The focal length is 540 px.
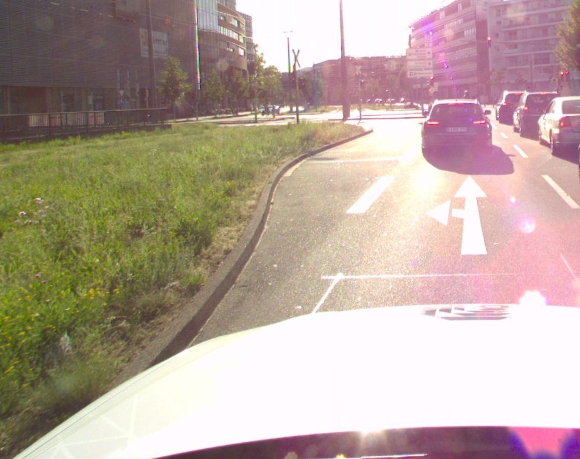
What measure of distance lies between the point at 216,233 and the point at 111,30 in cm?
7728

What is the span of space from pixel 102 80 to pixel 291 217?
74.8 meters

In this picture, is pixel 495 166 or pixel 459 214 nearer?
pixel 459 214

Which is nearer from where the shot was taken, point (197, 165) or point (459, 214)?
point (459, 214)

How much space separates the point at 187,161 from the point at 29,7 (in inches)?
2390

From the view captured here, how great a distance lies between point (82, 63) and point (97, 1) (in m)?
9.35

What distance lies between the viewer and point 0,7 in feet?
201

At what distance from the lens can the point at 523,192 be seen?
7771 mm

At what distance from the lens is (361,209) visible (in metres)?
7.37

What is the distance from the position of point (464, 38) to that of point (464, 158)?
97.5ft

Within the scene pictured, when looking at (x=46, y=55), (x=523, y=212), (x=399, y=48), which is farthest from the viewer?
(x=46, y=55)

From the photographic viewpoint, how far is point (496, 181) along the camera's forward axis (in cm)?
877

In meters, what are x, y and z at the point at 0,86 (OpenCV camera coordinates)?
(-27.41, -14.61, 62.81)

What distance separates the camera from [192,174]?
1030 centimetres

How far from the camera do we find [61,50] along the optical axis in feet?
226

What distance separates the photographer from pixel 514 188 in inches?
317

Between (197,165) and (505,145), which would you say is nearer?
(197,165)

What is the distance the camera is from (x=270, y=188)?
9205 mm

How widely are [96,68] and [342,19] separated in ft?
135

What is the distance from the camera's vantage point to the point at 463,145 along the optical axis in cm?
1248

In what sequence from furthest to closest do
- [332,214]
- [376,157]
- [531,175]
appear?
[376,157] → [531,175] → [332,214]

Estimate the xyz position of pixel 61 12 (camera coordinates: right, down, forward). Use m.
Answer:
(-25.05, -24.53, 67.96)

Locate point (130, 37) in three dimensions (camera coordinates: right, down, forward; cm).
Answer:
(-2137, -2630, 8079)
